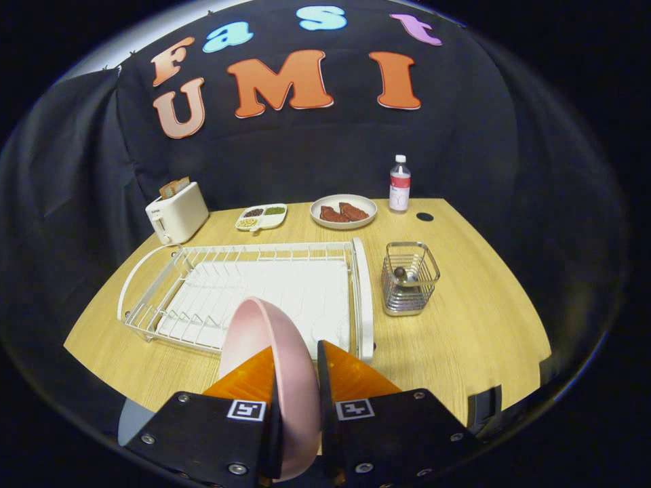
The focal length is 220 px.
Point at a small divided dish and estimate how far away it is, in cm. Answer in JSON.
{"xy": [262, 218], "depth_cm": 66.1}
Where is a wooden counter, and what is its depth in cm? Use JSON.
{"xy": [470, 339], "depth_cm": 24.1}
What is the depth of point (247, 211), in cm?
73.3
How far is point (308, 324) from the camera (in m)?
0.331
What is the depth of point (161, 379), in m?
0.258
